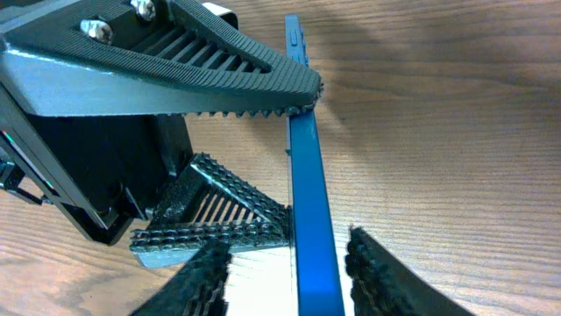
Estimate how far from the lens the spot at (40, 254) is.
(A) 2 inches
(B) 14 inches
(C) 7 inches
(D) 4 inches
B
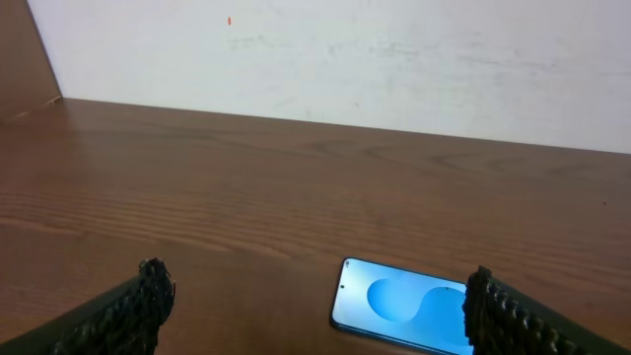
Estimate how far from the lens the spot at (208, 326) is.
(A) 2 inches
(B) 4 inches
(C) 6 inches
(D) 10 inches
D
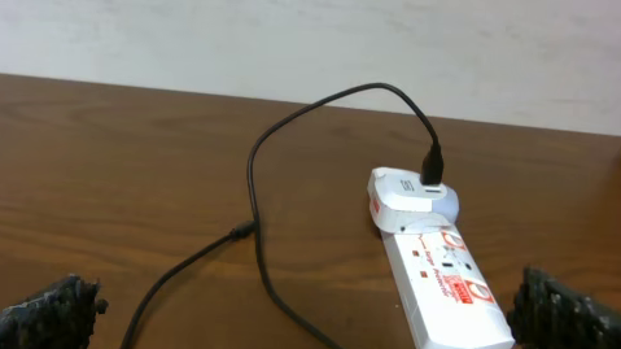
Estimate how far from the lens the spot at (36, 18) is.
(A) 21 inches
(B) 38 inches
A
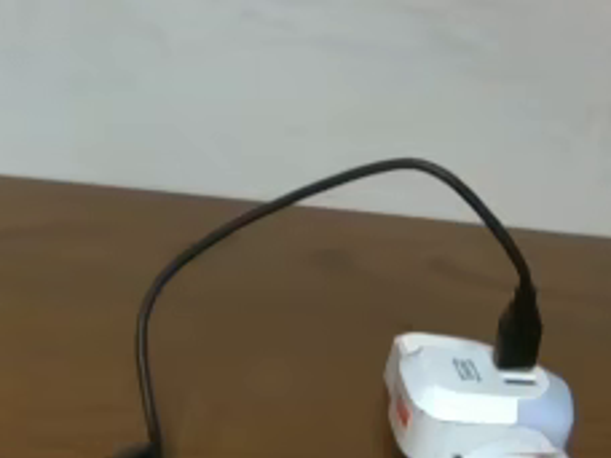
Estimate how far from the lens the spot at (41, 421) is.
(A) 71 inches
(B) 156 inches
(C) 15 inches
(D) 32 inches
C
